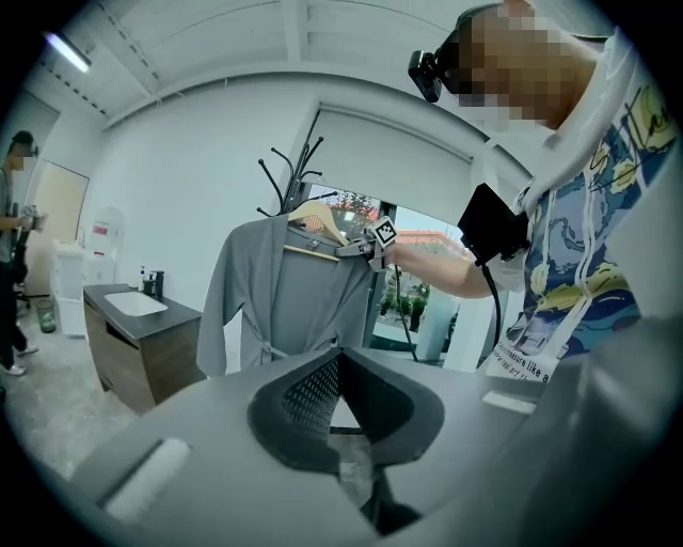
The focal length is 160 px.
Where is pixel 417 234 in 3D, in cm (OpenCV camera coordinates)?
(63.6, -31.4, 125.8)

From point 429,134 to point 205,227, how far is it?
6.438 ft

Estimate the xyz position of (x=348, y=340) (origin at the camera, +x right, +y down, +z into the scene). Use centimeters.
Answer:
(2.2, 22.9, 51.5)

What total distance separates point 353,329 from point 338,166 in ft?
3.66

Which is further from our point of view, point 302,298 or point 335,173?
point 335,173

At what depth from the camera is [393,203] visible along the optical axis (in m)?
1.10

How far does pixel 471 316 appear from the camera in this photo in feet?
3.49

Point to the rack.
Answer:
[288,181]

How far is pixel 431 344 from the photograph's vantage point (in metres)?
1.43

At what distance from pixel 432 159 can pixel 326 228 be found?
1.38m

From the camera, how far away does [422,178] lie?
112.6cm

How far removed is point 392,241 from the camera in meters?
0.47

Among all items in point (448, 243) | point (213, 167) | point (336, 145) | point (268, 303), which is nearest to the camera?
point (268, 303)

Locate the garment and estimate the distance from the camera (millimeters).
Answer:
(288, 299), 469 millimeters

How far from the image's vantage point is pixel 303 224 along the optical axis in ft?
1.52

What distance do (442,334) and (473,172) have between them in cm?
166.1

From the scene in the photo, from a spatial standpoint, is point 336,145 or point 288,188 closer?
point 288,188

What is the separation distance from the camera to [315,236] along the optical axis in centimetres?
47.1

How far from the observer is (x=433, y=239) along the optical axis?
1.28m
